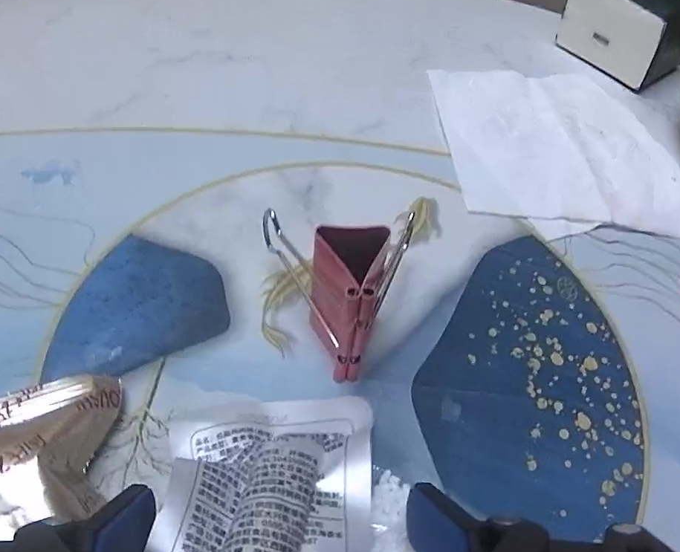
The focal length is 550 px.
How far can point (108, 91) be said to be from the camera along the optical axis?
32.4cm

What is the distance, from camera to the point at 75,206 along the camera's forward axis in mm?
253

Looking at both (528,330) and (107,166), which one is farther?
(107,166)

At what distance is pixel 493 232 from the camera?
263 millimetres

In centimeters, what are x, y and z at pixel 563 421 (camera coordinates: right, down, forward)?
(8.9, 5.4, 20.0)

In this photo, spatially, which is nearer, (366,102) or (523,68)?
(366,102)

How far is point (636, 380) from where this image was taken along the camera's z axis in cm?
21.7

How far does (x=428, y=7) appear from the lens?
44.6 cm

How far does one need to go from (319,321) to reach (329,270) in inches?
1.32

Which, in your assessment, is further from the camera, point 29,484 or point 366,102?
point 366,102

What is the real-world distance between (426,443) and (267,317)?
0.261ft

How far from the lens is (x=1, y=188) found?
261 mm

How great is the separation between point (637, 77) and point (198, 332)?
0.398 m

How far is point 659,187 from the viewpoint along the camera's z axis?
1.008ft

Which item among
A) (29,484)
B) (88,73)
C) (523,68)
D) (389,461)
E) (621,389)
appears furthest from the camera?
(523,68)

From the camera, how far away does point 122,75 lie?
0.339 metres

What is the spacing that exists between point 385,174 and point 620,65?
0.269 meters

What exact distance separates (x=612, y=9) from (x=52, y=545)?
1.573ft

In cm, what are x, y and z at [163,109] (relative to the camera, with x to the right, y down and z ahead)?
(-10.3, -10.3, 31.1)

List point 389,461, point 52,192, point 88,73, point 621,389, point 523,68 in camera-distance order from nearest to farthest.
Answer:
point 389,461 → point 621,389 → point 52,192 → point 88,73 → point 523,68

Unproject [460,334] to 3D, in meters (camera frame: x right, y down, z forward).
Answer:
(0.049, 0.023, 0.222)

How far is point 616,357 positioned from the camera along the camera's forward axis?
22.3 cm

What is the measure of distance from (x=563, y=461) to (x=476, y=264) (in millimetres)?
97
